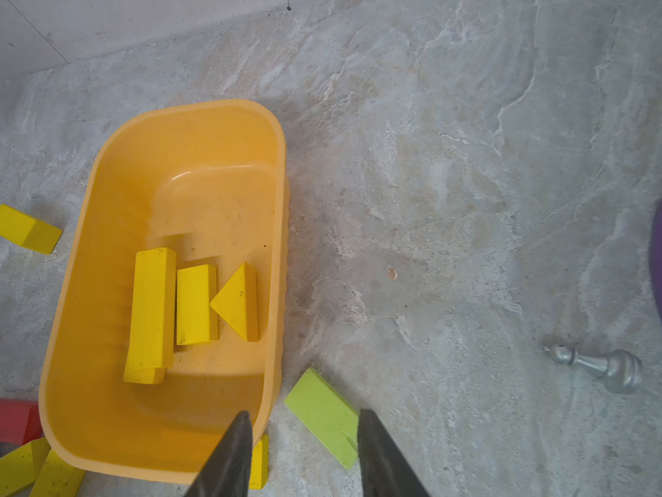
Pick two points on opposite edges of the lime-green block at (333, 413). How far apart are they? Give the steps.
True size ≈ 3.1 cm
Edge pixels: (313, 433), (347, 401)
Size in the image = sqrt((347 - 313)^2 + (433 - 401)^2) = 47 px
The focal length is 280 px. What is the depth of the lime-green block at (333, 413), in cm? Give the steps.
Distance from the camera = focal length * true size / size in the image = 280 * 3.1 / 47 = 18.5 cm
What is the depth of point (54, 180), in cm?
33.4
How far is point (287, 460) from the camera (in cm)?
20.7
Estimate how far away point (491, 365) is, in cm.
19.7
